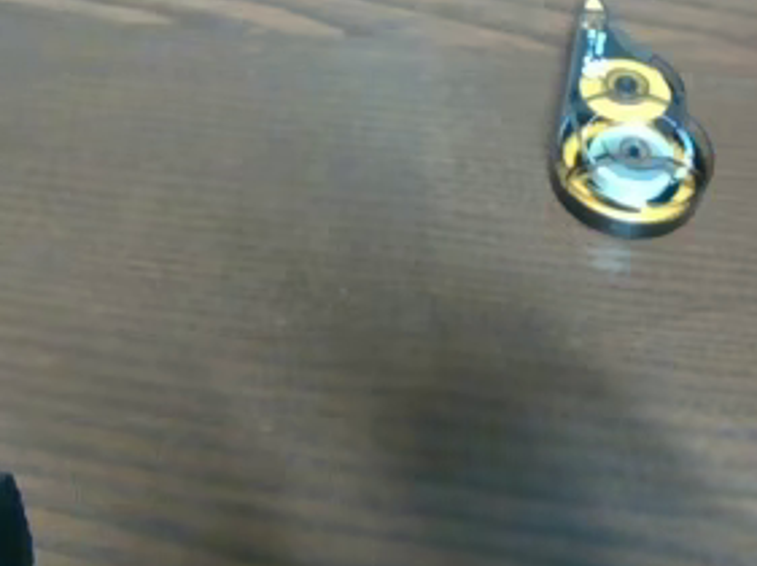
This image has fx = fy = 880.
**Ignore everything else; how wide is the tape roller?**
1.7 inches

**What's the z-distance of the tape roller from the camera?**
10.2 inches

